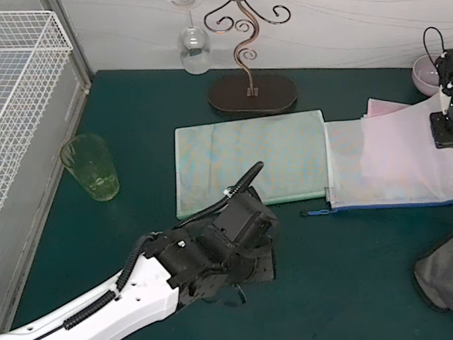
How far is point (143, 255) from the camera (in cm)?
54.8
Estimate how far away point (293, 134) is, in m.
1.118
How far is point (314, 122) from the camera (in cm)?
113.9
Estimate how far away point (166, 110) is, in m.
1.172
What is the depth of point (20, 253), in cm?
98.3
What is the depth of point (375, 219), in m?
1.000
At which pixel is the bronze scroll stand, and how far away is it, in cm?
(247, 92), 117.7 cm
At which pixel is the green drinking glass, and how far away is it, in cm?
(87, 157), 96.3 cm
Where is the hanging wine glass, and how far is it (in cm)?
(194, 43), 98.0 cm
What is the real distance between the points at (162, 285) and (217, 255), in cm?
9.5
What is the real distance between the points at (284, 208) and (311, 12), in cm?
47.3
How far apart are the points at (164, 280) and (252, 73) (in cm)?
67.2
